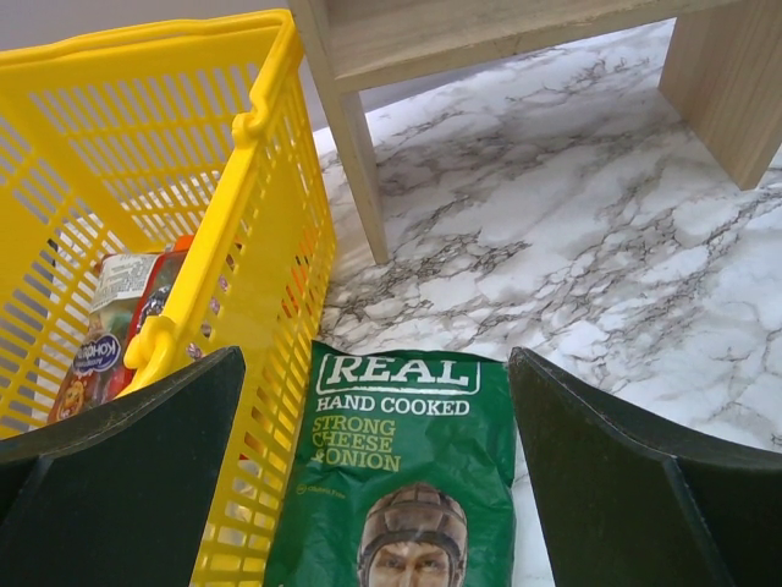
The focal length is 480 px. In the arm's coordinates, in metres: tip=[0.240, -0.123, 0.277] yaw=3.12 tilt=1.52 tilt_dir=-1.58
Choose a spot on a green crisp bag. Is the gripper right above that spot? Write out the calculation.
Green crisp bag: at (397, 500)
Spot straight below the gripper: (442, 516)
Offset right in the image: about -0.031 m
Offset up in the image: about 0.013 m
Image right, in the arm's axes = (cos(yaw), sin(yaw)) = (cos(3.12), sin(3.12)) = (-1.000, 0.022)
Image up, in the arm's axes = (-sin(yaw), cos(yaw)) = (-0.022, -1.000)
Move = offset right * image right + offset up * image up = -0.031 * (-1.000, 0.022) + 0.013 * (-0.022, -1.000) = (0.031, -0.014) m
Goal = tip + move = (0.240, -0.123) + (0.031, -0.014) = (0.271, -0.137) m
Length of the move = sqrt(0.031^2 + (-0.014)^2) = 0.034 m
Lined up (within 0.02 m)? 0.034 >= 0.02, so no
